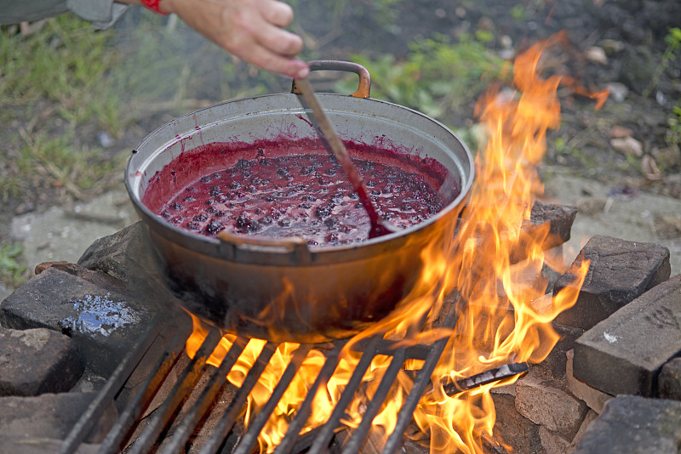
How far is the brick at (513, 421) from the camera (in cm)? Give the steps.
Endpoints: (492, 393), (539, 453)
True size ≈ 29.9 cm
Apparent size = √((539 − 492)² + (453 − 393)²) = 76 px
Focal length ≈ 600 px
Distance = focal length × true size / apparent size = 600 × 29.9 / 76 = 236.1 cm
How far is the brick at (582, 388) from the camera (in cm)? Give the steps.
Endpoints: (565, 353), (606, 402)
True size ≈ 22.4 cm
Apparent size = √((606 − 565)² + (402 − 353)²) = 64 px
Distance = focal length × true size / apparent size = 600 × 22.4 / 64 = 210.0 cm
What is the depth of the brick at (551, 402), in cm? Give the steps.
Endpoints: (516, 384), (583, 419)
True size ≈ 28.0 cm
Apparent size = √((583 − 516)² + (419 − 384)²) = 76 px
Distance = focal length × true size / apparent size = 600 × 28.0 / 76 = 221.1 cm
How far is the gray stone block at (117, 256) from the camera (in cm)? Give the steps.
Endpoints: (77, 261), (153, 261)
True size ≈ 32.0 cm
Apparent size = 153 − 77 = 76 px
Distance = focal length × true size / apparent size = 600 × 32.0 / 76 = 252.6 cm
